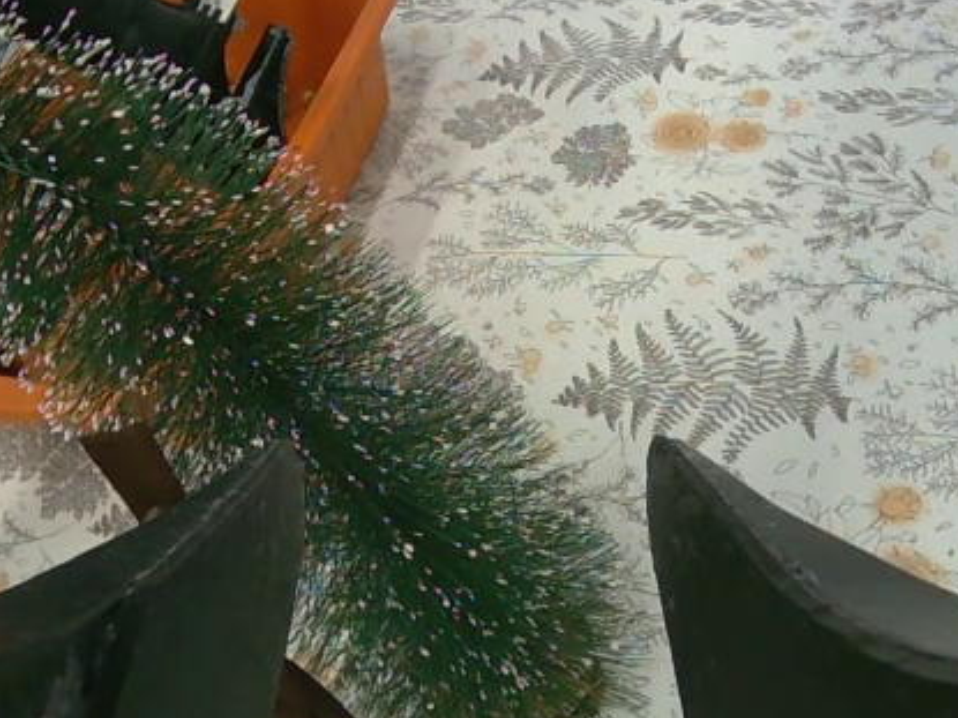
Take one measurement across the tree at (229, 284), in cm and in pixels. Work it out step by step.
True size: about 8.1 cm
Edge pixels: (94, 425), (317, 194)
Size in the image = sqrt((317 - 94)^2 + (425 - 194)^2) = 321 px
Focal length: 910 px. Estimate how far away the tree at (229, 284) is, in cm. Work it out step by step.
Depth = focal length * true size / size in the image = 910 * 8.1 / 321 = 23.0 cm
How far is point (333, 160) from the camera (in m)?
0.61
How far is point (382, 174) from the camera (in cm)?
65.6
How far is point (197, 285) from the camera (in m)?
0.22
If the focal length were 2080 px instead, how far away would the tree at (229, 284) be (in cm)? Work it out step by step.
Depth = focal length * true size / size in the image = 2080 * 8.1 / 321 = 52.5 cm
